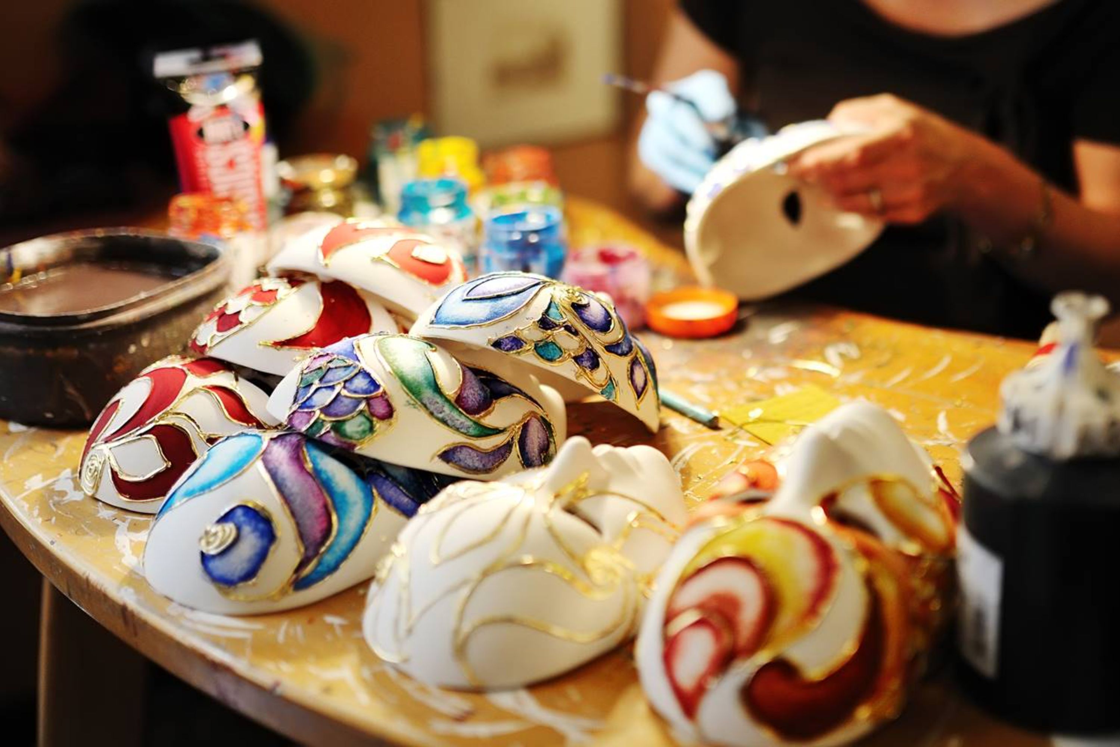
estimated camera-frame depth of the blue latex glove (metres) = 1.51
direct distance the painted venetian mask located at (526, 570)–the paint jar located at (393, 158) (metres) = 0.79
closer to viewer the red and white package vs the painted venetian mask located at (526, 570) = painted venetian mask
